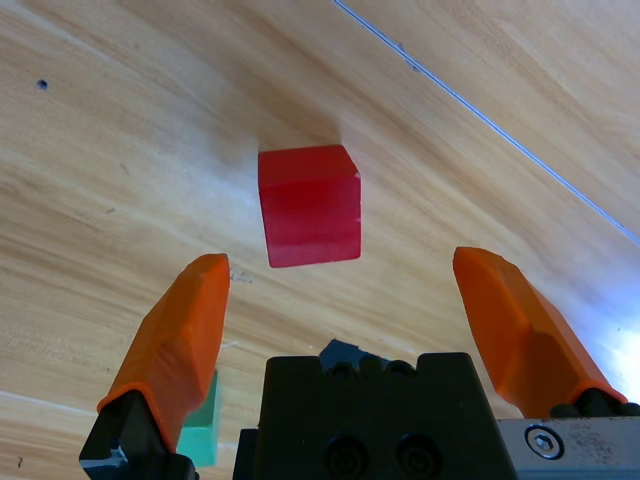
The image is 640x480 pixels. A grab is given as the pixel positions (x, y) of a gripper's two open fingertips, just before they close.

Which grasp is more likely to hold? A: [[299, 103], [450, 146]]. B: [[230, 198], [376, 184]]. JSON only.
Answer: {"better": "B", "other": "slips"}

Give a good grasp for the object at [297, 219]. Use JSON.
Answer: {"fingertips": [[238, 201], [368, 187]]}

